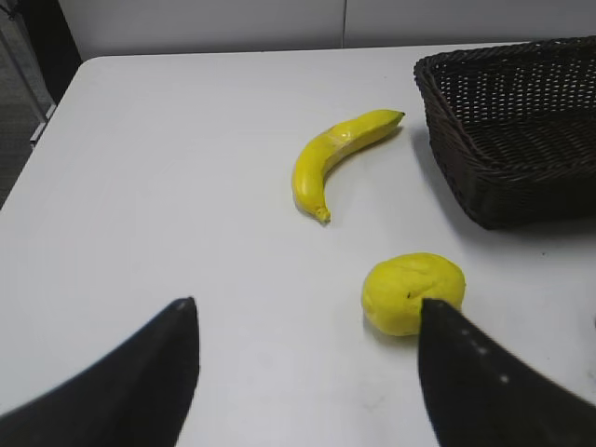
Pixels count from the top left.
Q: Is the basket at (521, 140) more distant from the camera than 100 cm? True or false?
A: False
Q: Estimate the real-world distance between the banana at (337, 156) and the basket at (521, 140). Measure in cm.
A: Roughly 20.9 cm in a straight line.
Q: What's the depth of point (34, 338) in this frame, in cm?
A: It's 39.0 cm away.
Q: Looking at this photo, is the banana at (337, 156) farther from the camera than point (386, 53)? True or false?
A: False
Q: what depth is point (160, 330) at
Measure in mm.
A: I'd estimate 98 mm.
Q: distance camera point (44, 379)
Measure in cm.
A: 36.5 cm from the camera.
